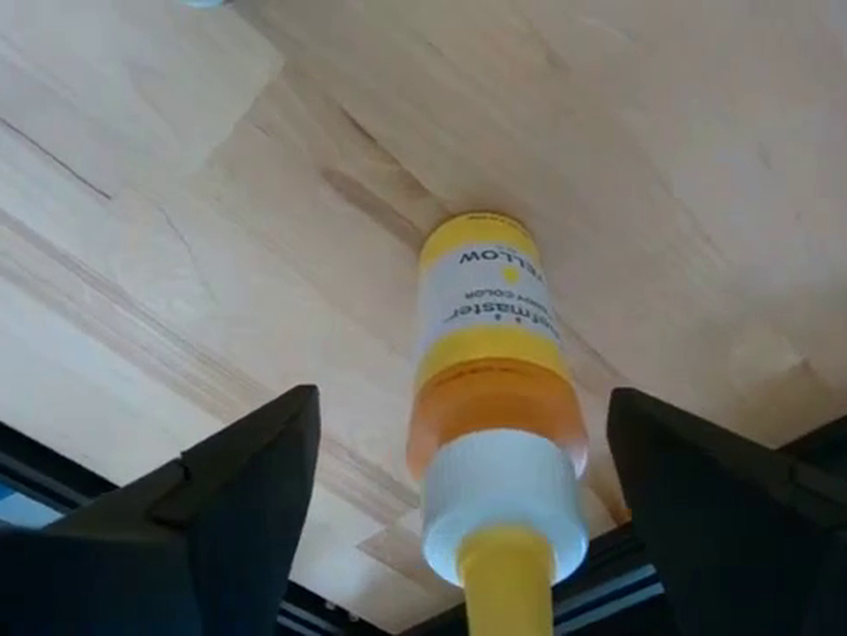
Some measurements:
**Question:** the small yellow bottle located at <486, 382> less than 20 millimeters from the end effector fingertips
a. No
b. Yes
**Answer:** b

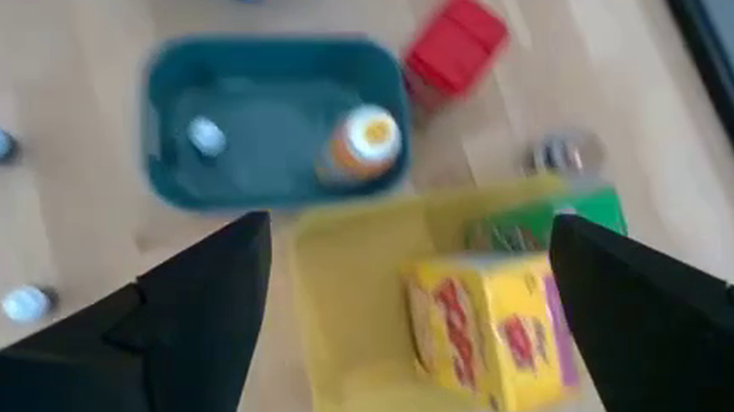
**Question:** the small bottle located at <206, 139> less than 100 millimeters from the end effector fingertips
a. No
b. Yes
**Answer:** a

